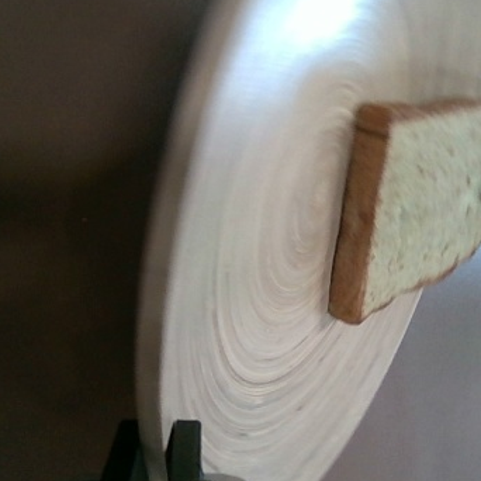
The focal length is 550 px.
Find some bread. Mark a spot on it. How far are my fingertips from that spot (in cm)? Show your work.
Where the fingertips would meet: pixel (160, 452), depth ≈ 16.4 cm
Bread: pixel (425, 176), depth ≈ 29.4 cm
Ahead = object depth - fingertip depth = 29.4 - 16.4 = 13.0 cm
Right of the fingertips ≈ 13.5 cm
Down from the fingertips ≈ -10.0 cm
Distance = √(ahead² + right² + down²) = √(13.0² + 13.5² + (-10.0)²) = 21.2 cm
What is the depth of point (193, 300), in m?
0.185
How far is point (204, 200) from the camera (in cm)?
18.3
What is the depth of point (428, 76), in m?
0.304
